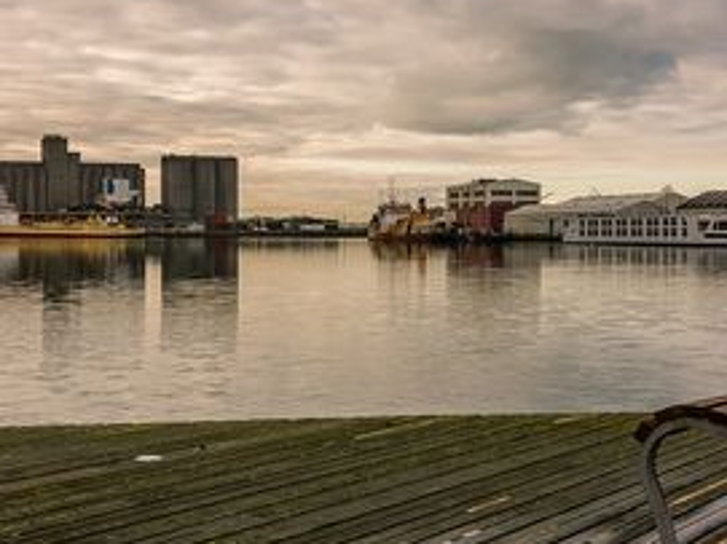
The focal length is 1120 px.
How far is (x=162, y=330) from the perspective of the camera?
38288 millimetres

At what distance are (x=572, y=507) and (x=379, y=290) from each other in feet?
187

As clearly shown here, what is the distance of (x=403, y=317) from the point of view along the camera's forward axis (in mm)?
43630

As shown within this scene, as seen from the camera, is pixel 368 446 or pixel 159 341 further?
pixel 159 341

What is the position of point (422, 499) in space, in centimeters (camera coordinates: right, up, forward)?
(37, -143, 707)

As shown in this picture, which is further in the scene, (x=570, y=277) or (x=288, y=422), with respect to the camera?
(x=570, y=277)

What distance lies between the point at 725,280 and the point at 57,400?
5565 cm

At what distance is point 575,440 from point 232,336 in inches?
1111

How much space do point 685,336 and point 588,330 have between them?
10.4 ft

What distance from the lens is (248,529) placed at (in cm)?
645

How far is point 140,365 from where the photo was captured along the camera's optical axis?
1137 inches

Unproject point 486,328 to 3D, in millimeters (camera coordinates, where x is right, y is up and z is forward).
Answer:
(4188, -1912, 38103)

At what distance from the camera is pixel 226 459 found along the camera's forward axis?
28.1ft

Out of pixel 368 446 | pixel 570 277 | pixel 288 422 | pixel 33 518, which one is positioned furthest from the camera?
pixel 570 277

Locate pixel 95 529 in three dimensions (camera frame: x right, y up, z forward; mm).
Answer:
(-1562, -1501, 6604)

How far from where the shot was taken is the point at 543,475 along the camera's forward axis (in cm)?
770

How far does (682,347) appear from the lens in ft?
104

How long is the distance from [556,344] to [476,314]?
11667mm

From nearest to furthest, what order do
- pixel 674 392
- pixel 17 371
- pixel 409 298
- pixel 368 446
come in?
1. pixel 368 446
2. pixel 674 392
3. pixel 17 371
4. pixel 409 298

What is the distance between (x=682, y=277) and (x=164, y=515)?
7131 centimetres

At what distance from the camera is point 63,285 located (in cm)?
6943

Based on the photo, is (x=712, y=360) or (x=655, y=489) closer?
(x=655, y=489)

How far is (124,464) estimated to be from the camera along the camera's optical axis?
8.48 metres
